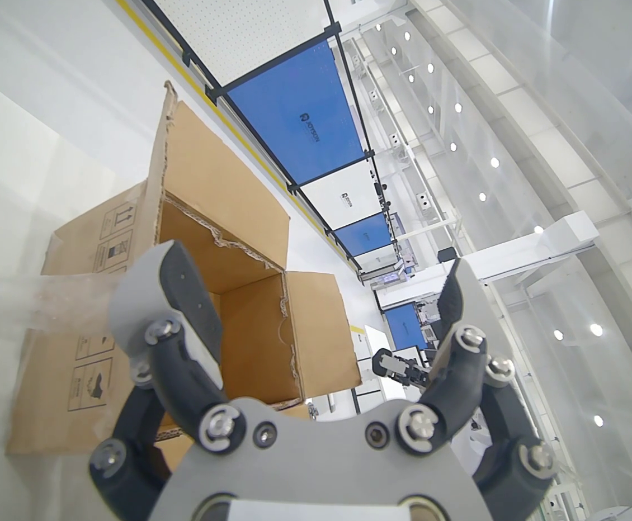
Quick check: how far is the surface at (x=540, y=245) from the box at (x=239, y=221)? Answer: 602 centimeters
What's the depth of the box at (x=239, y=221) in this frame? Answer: 41 centimeters
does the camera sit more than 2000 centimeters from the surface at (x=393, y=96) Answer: no
